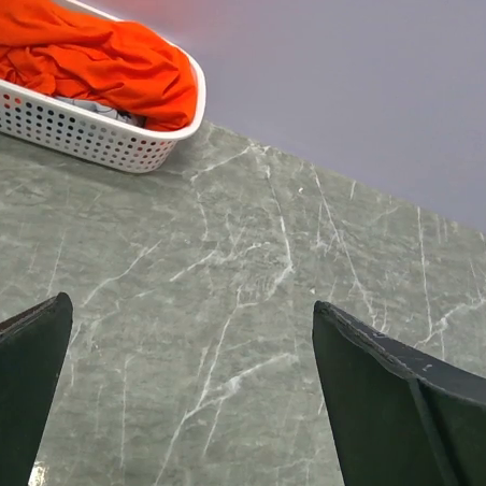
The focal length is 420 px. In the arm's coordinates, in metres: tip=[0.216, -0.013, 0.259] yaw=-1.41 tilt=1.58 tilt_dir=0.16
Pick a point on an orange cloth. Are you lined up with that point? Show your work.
Orange cloth: pixel (54, 51)
Spot straight below the gripper: (72, 471)
Offset right in the image ≈ -0.122 m
Offset up in the image ≈ 0.385 m
Image right, in the arm's axes = (cos(yaw), sin(yaw)) = (cos(-1.41), sin(-1.41)) = (0.160, -0.987)
Image up, in the arm's axes = (-sin(yaw), cos(yaw)) = (0.987, 0.160)
Move = offset right × image right + offset up × image up = -0.122 × (0.160, -0.987) + 0.385 × (0.987, 0.160) = (0.360, 0.182) m
Goal = tip + move = (0.216, -0.013) + (0.360, 0.182) = (0.576, 0.169) m
Length of the move = √(0.360² + 0.182²) = 0.403 m
Lined up (within 0.02 m)? 0.403 ≥ 0.02, so no
